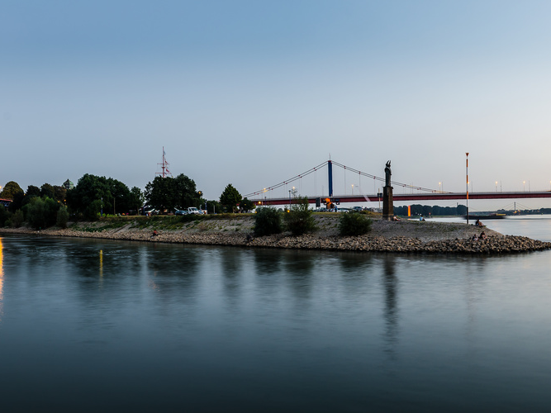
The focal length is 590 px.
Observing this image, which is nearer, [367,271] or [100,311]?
[100,311]

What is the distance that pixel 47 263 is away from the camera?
45.4 m

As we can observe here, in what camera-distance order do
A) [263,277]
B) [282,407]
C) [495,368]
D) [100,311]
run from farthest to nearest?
[263,277] → [100,311] → [495,368] → [282,407]

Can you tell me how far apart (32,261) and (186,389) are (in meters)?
38.5

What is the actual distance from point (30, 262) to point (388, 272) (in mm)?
27627

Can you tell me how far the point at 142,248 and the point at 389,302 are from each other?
4628 centimetres

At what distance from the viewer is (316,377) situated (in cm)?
1429

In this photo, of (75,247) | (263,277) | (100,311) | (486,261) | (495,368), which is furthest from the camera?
(75,247)

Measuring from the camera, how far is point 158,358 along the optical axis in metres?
15.6

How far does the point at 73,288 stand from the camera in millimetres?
29502

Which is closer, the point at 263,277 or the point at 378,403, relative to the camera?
the point at 378,403

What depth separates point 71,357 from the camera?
15157 millimetres

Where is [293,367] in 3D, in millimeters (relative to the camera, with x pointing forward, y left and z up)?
(15108, -398, -4015)

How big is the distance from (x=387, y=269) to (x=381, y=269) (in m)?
0.43

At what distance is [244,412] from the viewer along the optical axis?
11444 millimetres

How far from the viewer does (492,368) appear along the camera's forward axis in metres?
15.8

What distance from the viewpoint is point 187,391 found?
12.7 metres

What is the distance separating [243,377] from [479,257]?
4246cm

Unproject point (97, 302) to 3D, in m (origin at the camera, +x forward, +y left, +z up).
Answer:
(25.01, 7.75, -4.22)

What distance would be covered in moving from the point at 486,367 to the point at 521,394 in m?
2.24

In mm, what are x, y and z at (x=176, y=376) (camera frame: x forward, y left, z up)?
(13855, 2359, -4027)

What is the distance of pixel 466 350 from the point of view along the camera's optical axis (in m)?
17.8
